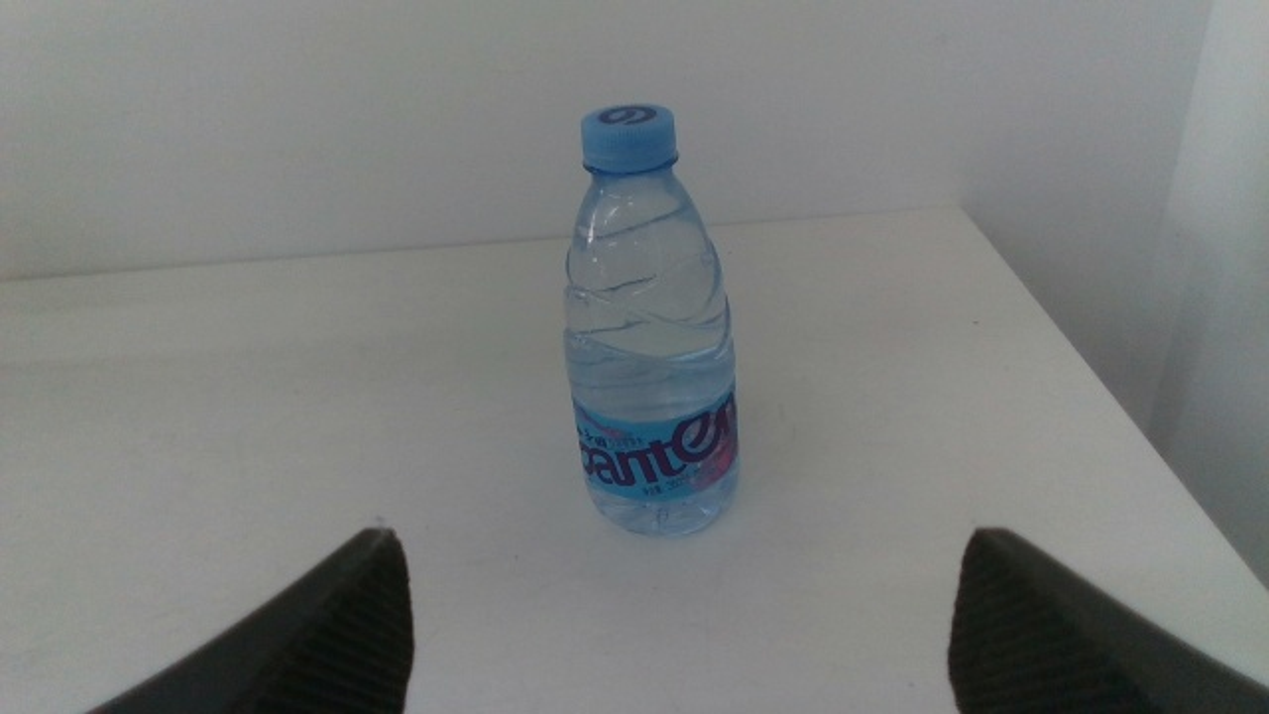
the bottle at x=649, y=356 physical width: 6.1 centimeters
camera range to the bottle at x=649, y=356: 32.0 centimeters
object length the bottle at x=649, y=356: 16.6 centimeters
